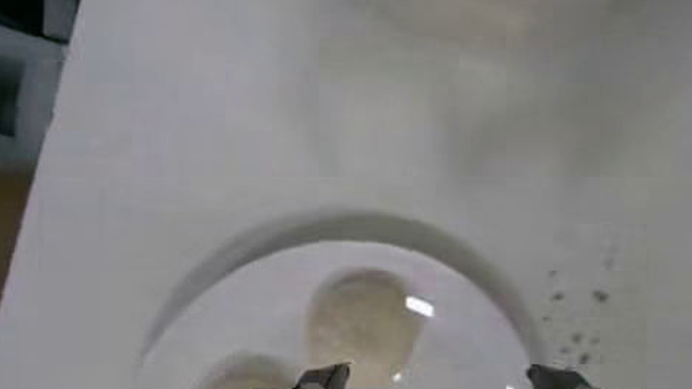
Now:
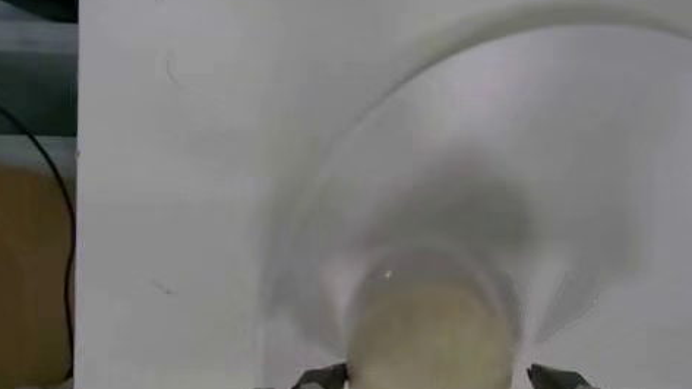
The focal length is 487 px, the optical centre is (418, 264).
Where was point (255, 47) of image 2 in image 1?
[167, 198]
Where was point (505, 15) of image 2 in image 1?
[345, 212]
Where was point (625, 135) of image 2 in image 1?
[404, 307]
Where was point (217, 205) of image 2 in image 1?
[115, 300]
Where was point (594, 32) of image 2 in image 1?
[390, 245]
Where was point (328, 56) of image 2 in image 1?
[219, 214]
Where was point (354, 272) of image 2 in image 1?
[205, 366]
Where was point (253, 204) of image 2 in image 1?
[143, 304]
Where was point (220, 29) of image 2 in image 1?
[144, 181]
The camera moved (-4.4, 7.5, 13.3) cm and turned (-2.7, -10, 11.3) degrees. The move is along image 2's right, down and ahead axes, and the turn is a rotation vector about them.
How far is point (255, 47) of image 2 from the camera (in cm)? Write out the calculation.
Same point in image 1: (167, 198)
Lens distortion: small
Corrected for the turn = (167, 198) rotated by (2.7, 10, -11.3) degrees = (256, 219)
Parallax in y = 219 - 47 = 172 px
Pixels from centre = 219 - 264 = -45 px
Depth = (focal length * move down - pixels from centre * move ahead) / parallax = (487 * 7.5 - (-45) * 13.3) / 172 = (3652.5 - (-598.5)) / 172 = 4251 / 172 = 24.7 cm
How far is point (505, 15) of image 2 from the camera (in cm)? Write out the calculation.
Same point in image 1: (345, 212)
Lens distortion: small
Corrected for the turn = (345, 212) rotated by (2.7, 10, -11.3) degrees = (419, 196)
Parallax in y = 196 - 15 = 181 px
Pixels from centre = 196 - 264 = -68 px
Depth = (focal length * move down - pixels from centre * move ahead) / parallax = (487 * 7.5 - (-68) * 13.3) / 181 = (3652.5 - (-904.4)) / 181 = 4556.9 / 181 = 25.2 cm
